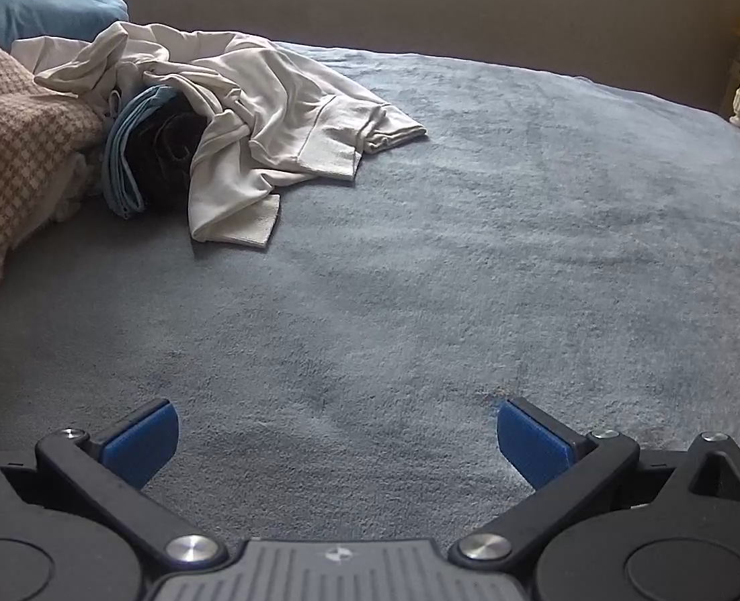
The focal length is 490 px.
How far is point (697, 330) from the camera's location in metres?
0.384

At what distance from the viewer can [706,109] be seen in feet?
4.621

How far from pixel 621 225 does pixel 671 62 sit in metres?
1.334

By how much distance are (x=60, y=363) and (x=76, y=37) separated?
1.753 ft

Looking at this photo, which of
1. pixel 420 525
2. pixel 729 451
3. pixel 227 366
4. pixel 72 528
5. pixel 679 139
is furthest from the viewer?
pixel 679 139

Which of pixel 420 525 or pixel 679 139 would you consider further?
pixel 679 139

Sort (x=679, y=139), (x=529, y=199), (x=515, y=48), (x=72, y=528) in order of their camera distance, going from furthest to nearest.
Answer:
(x=515, y=48) → (x=679, y=139) → (x=529, y=199) → (x=72, y=528)

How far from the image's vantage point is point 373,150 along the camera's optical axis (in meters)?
0.534

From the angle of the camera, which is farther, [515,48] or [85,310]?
[515,48]

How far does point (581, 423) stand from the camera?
1.010ft

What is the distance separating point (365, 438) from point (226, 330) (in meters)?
0.126

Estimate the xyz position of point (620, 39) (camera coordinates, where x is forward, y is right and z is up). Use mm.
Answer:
(1305, 816, 825)

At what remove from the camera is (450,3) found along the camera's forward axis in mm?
1287

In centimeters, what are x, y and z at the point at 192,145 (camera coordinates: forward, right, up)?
(43.9, -16.7, 14.7)

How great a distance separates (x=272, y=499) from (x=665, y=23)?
5.700 ft

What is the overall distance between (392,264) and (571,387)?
169mm

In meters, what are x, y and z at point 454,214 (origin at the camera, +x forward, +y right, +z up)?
(0.461, 0.079, 0.080)

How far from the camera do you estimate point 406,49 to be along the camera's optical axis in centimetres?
138.0

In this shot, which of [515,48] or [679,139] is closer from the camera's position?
[679,139]

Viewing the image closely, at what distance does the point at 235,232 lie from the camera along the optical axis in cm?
41.0

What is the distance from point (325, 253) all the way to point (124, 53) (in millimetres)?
343

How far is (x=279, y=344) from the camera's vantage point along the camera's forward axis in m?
0.338

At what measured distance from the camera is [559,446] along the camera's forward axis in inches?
4.01
